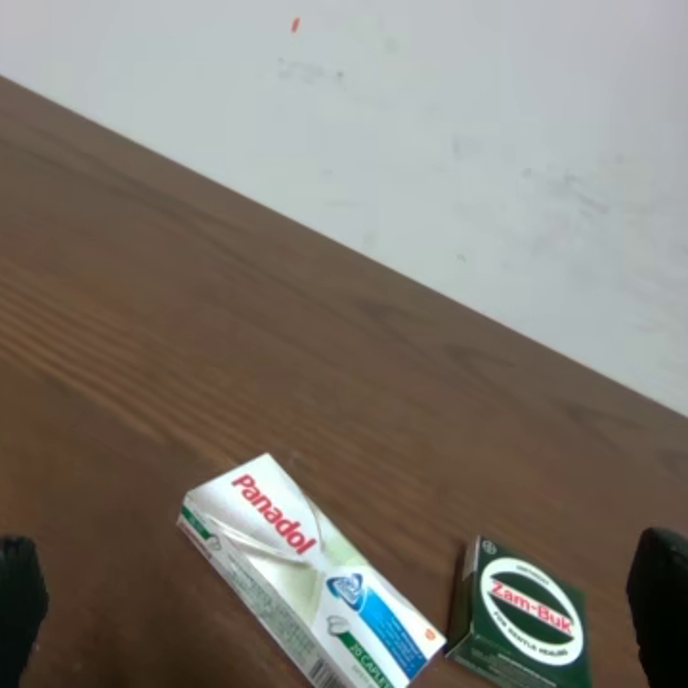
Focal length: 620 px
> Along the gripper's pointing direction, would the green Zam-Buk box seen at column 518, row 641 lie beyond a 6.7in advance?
no
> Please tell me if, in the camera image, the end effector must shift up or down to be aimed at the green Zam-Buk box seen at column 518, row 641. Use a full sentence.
In image space, the end effector points at the green Zam-Buk box seen at column 518, row 641 after moving down.
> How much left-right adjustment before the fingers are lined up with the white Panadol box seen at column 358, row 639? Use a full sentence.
With respect to the gripper tips, the lateral displacement of the white Panadol box seen at column 358, row 639 is 0.6in right.
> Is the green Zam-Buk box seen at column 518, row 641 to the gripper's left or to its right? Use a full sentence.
The side of the gripper that the green Zam-Buk box seen at column 518, row 641 is on is the right.
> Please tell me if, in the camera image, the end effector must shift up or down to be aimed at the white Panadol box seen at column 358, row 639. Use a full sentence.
In the wrist camera image, pointing straight at the white Panadol box seen at column 358, row 639 requires the gripper to move down.
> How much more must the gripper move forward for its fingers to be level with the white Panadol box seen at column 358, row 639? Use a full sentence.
Counting only the direction the gripper points, the white Panadol box seen at column 358, row 639 is ahead of the jaw tips by 3.9in.
